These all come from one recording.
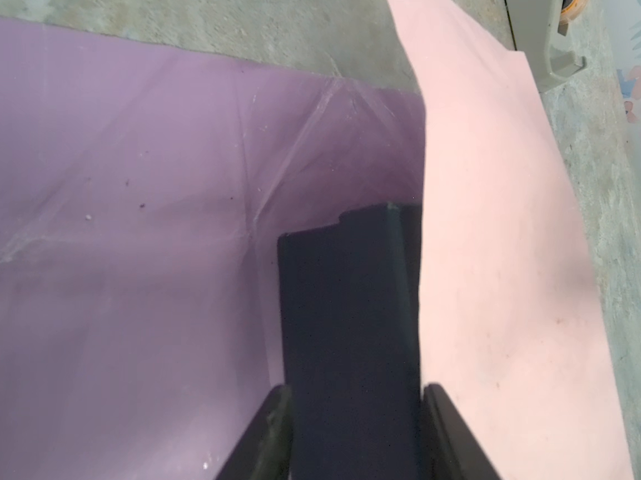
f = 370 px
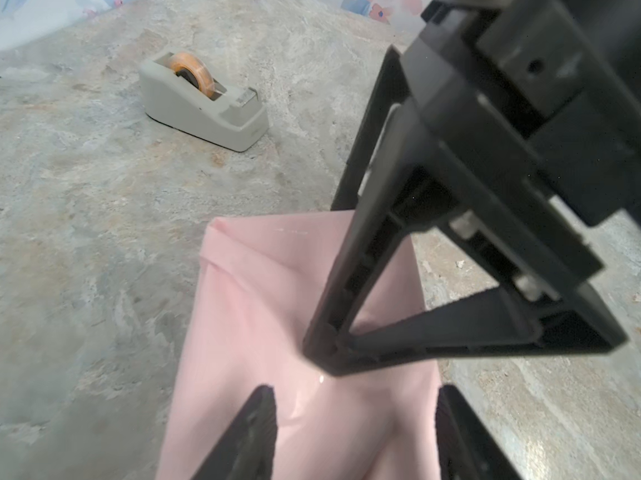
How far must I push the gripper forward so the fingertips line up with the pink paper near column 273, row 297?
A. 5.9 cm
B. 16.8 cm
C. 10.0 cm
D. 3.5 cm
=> D
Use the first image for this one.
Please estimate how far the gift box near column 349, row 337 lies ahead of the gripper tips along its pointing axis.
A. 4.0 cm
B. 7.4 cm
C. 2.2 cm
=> C
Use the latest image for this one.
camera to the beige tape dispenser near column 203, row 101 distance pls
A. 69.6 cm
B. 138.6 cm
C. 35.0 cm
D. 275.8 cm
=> C
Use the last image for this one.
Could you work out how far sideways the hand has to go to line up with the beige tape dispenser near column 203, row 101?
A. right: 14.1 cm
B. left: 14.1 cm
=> B
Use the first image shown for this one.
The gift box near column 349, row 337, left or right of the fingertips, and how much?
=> left: 0.2 cm
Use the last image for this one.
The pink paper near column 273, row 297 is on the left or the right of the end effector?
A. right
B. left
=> B
